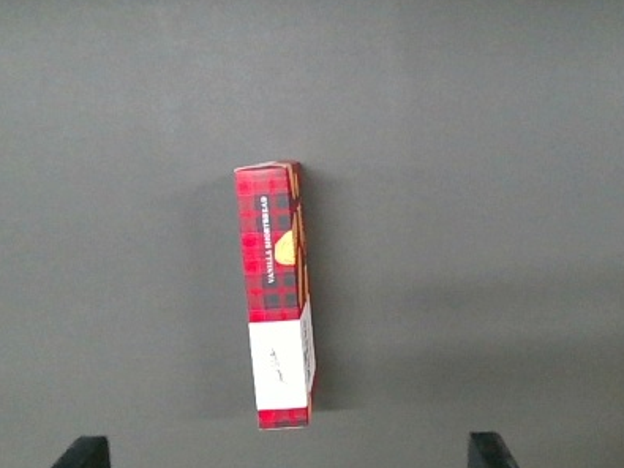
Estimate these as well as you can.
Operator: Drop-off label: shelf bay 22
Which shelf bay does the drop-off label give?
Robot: The label gives shelf bay 22.
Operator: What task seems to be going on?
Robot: The gripper seems to be positioned over a box on a grey surface, perhaps to pick it up.
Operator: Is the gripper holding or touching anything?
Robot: No, nothing.
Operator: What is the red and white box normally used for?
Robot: It is normally used to package and store shortbread.
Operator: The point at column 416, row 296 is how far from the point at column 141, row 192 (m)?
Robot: About 0.263 m apart.
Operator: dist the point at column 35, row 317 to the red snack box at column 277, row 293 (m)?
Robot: approx 0.253 m
